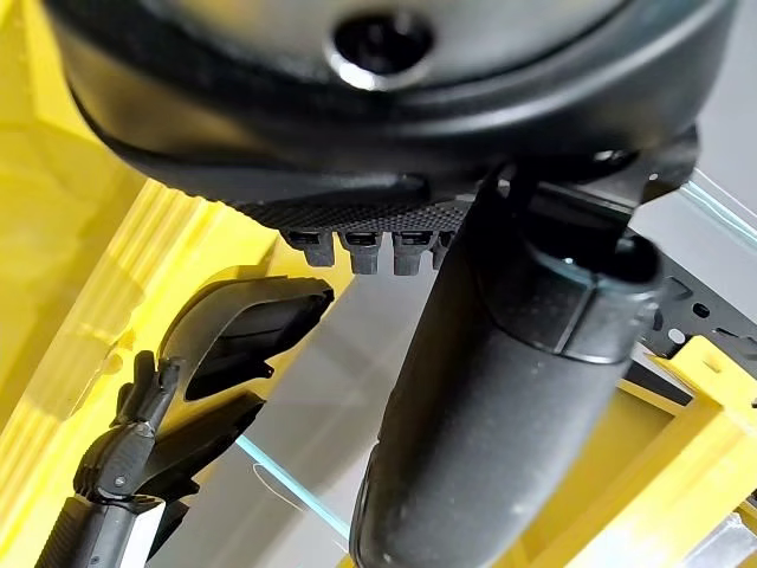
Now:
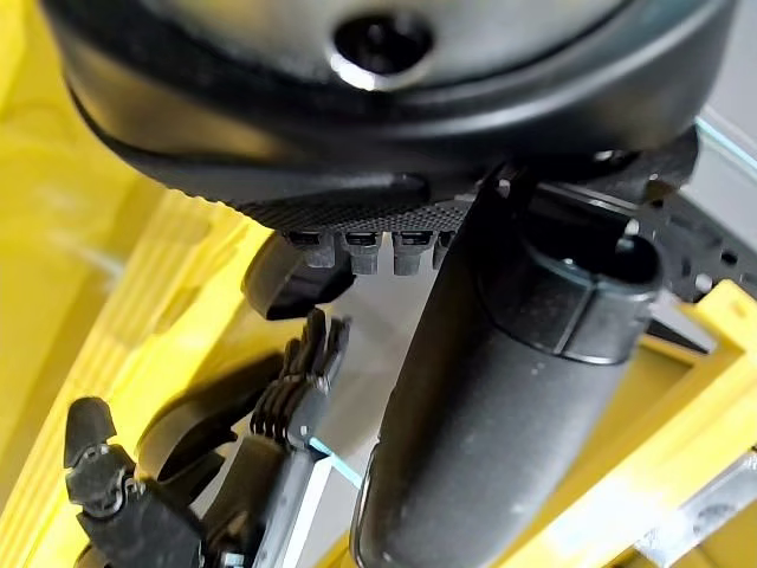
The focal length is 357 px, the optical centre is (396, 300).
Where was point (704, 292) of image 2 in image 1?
[677, 347]
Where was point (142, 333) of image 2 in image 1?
[87, 384]
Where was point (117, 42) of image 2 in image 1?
on the gripper
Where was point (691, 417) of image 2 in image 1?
[672, 477]
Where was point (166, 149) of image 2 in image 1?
on the gripper
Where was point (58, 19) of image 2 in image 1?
on the gripper
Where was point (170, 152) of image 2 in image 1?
on the gripper
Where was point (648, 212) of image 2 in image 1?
hidden
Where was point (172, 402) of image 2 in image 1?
hidden
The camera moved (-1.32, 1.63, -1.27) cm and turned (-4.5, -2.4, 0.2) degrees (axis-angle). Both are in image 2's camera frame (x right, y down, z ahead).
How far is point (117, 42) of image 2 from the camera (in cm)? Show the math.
Match in image 1: it moves with the camera, so can't triangulate
Depth by eye ≈ 4.0 cm
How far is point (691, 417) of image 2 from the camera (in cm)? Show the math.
Match in image 1: (672, 477)
Lens distortion: small
With the camera's turn undone = (672, 477) rotated by (4.5, 2.4, -0.2) degrees = (687, 448)
Shift in y = 448 - 417 = 31 px
Pixels from centre = 448 - 300 = 148 px
Depth = (focal length * move down - pixels from centre * move ahead) / shift = (357 * 1.63 - 148 * (-1.27)) / 31 = (581.91 - (-187.96)) / 31 = 769.87 / 31 = 24.8 cm
